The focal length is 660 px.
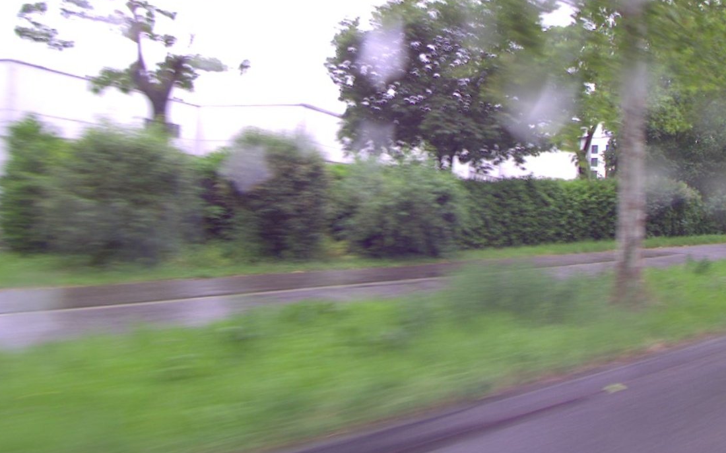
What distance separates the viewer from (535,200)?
22.9 meters

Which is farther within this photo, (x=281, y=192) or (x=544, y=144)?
(x=544, y=144)

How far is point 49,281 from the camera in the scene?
35.4 feet

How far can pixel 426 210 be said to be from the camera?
1606 centimetres

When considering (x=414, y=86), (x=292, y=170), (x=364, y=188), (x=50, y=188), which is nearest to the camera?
(x=50, y=188)

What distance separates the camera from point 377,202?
14628mm

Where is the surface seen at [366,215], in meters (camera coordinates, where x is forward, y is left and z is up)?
(15.52, -0.11, 0.25)

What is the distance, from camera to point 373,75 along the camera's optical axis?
22.5 meters

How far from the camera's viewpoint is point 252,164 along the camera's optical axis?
13638mm

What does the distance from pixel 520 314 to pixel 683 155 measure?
121ft

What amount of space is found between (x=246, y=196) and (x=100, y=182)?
3013 mm

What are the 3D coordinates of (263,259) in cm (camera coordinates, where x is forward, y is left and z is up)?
(1378, 201, -65)

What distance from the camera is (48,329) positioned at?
7723mm

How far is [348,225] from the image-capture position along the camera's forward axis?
16.1m

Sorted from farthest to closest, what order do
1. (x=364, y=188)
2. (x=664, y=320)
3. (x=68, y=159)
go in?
(x=364, y=188) > (x=68, y=159) > (x=664, y=320)

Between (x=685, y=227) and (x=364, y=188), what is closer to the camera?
(x=364, y=188)

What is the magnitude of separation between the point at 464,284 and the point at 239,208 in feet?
20.6

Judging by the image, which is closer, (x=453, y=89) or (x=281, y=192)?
(x=281, y=192)

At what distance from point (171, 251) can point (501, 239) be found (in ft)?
40.7

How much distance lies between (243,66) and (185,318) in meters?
11.5

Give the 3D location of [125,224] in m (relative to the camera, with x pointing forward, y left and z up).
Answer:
(11.92, 4.12, 0.04)

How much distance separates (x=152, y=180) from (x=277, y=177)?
2.50m

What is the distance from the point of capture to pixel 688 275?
12117 mm
